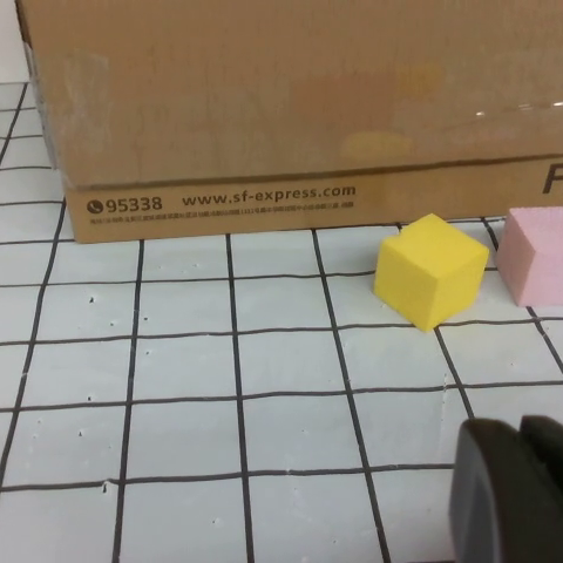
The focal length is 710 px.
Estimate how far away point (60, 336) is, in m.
0.341
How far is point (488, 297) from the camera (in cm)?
35.6
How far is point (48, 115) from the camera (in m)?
0.341
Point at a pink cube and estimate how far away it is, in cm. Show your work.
Position in the image: (550, 257)
Edges: (552, 208), (552, 305)
Span in the image = 305 - 208 = 97 px
Actual span ≈ 4.8 cm
Distance from the camera = focal length × actual span / span in the image = 710 × 4.8 / 97 = 35.1 cm
